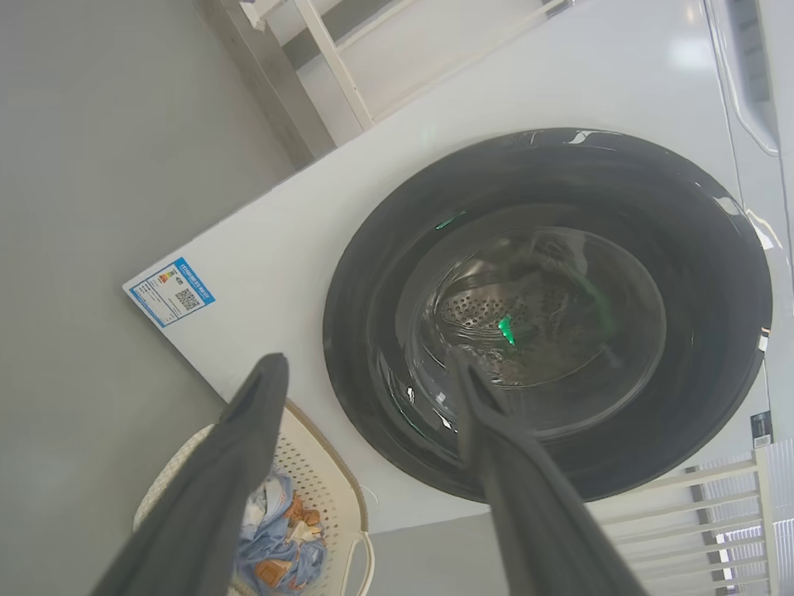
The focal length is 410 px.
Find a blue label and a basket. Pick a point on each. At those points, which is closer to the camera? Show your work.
Blue label: at (169, 290), depth ≈ 53.1 cm
Basket: at (337, 489), depth ≈ 65.4 cm
Depths: 53.1 < 65.4
Closer to the camera: blue label
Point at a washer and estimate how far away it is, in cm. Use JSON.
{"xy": [313, 215], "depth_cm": 45.2}
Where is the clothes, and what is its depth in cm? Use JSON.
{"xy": [279, 546], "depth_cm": 54.6}
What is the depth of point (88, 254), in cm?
54.2
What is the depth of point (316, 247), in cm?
47.0
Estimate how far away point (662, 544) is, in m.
1.938
